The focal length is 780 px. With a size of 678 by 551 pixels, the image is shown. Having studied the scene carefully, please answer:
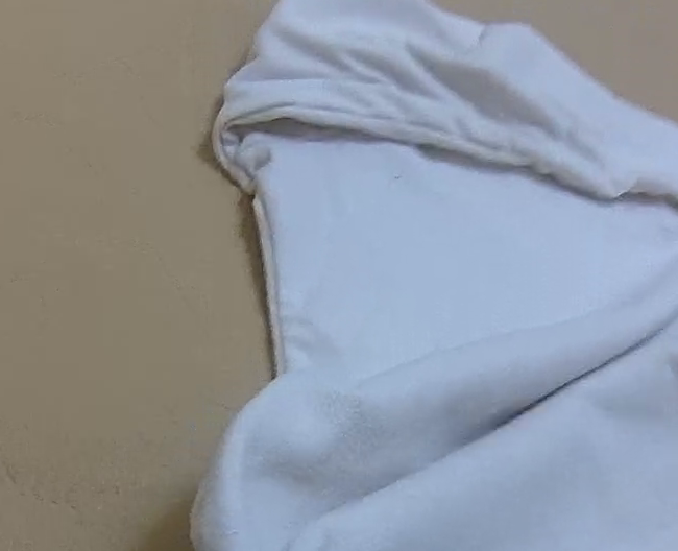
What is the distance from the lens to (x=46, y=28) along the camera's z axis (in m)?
0.37

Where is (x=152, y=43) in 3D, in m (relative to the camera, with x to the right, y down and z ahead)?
(-0.095, -0.125, 0.392)

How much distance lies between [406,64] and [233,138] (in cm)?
11.1

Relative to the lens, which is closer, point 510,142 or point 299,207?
point 299,207

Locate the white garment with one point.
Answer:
[506, 356]

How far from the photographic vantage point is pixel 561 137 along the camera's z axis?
1.423ft

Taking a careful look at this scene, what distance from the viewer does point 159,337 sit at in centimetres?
27.3

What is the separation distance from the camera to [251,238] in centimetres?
32.5

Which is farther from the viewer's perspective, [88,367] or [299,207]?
[299,207]

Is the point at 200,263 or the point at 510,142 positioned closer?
the point at 200,263

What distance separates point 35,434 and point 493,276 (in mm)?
215

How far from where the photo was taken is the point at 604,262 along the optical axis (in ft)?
1.32

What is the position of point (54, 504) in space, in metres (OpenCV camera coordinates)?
(-0.086, 0.068, 0.217)

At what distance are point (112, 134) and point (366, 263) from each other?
126 mm

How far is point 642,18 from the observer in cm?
80.8

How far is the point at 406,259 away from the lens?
33.9cm

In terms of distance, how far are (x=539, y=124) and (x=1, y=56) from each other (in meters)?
0.28

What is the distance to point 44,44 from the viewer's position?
35.9 centimetres
